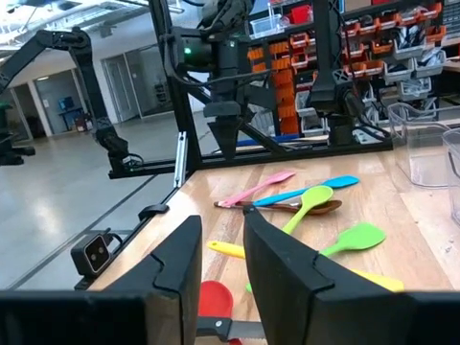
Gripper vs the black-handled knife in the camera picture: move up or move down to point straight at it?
For pointing at the black-handled knife, the required shift in the wrist image is down.
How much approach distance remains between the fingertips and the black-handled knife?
The forward offset of the black-handled knife from the gripper's fingertips along the tool axis is 0.119 m.
